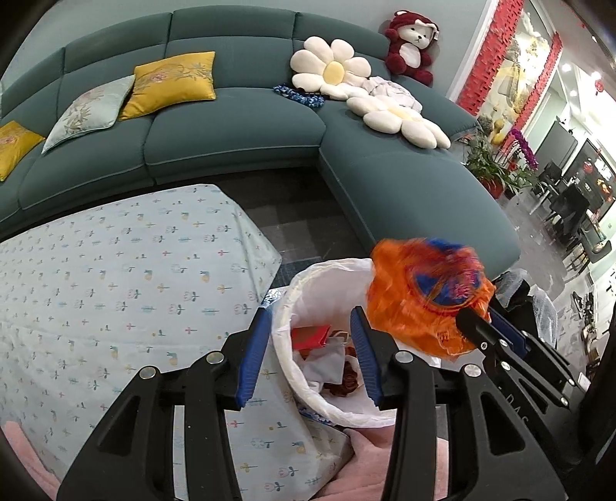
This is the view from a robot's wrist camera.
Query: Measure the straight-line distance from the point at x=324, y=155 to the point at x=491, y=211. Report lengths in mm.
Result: Around 712 millimetres.
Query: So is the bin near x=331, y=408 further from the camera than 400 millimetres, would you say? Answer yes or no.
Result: No.
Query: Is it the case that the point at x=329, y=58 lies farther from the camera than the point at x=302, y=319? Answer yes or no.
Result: Yes.
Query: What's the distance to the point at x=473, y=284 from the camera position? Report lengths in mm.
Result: Around 148 millimetres.
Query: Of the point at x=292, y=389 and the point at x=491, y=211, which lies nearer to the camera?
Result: The point at x=292, y=389.
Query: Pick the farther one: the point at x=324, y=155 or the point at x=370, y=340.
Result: The point at x=324, y=155.
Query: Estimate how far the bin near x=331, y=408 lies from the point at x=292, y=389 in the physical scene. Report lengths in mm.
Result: Around 58 millimetres.
